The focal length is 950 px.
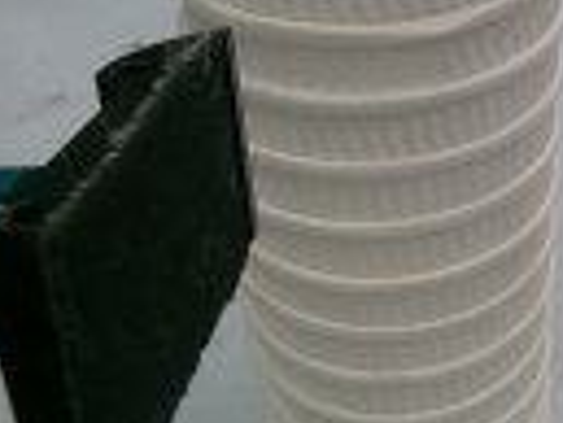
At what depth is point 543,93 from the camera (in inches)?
7.22

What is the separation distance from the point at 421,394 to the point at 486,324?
0.074 feet

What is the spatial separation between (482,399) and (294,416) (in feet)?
0.155

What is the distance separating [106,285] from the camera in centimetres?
8.4

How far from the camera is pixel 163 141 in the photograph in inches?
3.65

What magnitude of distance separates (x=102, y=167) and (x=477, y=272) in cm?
12.6

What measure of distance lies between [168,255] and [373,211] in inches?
3.72

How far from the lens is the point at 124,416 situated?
8.6cm

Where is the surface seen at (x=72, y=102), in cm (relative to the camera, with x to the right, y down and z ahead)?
(-8.9, -5.0, 45.5)

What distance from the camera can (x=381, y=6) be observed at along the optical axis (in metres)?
0.156

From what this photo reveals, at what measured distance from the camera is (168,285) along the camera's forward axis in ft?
0.309

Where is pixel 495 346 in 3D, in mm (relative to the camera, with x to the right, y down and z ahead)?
(48, 31, 214)

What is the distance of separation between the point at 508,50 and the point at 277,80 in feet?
0.137

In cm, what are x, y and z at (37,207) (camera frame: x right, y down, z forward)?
(-1.8, -0.1, 7.9)

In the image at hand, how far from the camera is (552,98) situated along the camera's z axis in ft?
0.610

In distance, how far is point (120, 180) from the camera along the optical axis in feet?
0.281

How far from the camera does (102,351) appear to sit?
0.273 ft
